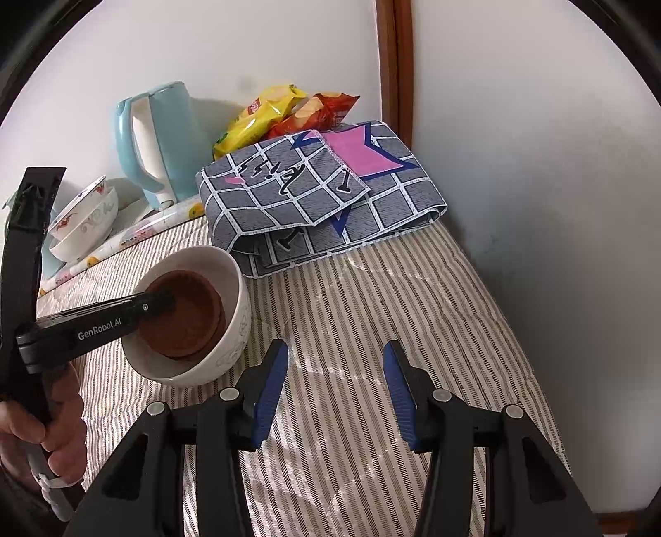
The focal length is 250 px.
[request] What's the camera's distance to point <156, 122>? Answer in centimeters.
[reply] 23.9
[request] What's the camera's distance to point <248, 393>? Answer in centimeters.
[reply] 7.7
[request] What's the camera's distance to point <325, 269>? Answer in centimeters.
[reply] 24.9
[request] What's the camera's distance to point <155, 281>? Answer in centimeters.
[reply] 17.6
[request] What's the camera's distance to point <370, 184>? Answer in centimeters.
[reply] 27.3
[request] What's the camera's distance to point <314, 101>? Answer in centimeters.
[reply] 29.1
